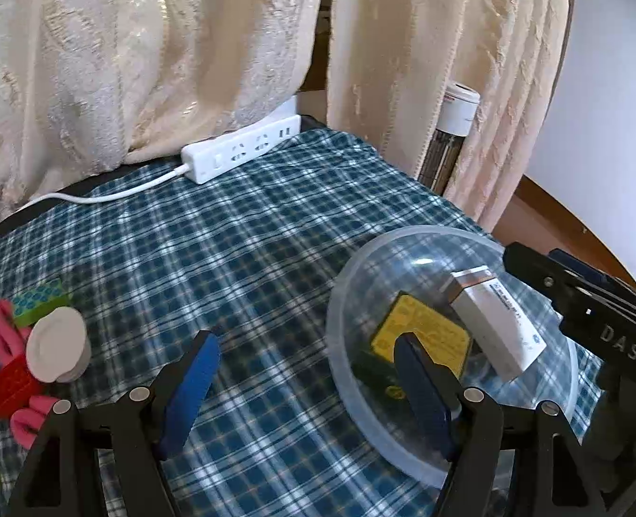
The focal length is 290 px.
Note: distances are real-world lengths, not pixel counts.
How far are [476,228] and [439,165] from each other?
347 millimetres

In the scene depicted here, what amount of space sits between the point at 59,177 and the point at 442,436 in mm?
482

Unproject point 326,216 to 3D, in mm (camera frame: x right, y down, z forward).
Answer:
(9, -44, 305)

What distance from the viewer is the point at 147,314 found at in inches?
7.94

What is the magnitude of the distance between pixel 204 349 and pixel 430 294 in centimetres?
20.4

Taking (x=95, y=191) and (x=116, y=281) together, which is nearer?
(x=116, y=281)

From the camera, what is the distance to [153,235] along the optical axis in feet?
0.857

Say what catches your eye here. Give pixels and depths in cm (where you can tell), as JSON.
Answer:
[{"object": "clear plastic bowl", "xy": [351, 296]}, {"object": "yellow box", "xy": [427, 334], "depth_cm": 17.4}, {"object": "white power strip", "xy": [242, 154], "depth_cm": 35.5}, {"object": "white round lid", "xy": [58, 344]}, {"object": "white medicine box", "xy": [494, 325], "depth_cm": 19.1}]

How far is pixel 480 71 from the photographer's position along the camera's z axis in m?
0.568

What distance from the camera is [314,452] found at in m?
0.152

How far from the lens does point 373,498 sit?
0.132 meters

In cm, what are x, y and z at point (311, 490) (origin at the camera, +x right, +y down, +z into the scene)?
(-0.2, 13.8, 13.4)

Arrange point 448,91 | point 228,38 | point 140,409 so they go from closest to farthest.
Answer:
1. point 140,409
2. point 228,38
3. point 448,91

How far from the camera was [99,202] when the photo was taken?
28.8 centimetres

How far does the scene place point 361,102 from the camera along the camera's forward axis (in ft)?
1.604

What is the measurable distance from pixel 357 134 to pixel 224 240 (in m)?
0.388

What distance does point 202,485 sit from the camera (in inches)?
4.95

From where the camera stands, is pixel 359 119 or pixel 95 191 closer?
pixel 95 191
